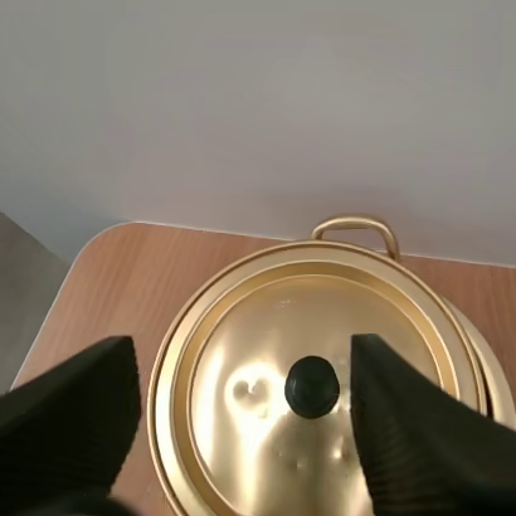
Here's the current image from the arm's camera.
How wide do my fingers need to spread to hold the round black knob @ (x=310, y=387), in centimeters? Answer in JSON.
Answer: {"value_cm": 2.6}
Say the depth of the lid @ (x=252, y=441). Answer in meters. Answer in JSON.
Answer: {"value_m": 0.243}
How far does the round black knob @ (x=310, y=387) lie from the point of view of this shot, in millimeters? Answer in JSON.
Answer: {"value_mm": 236}
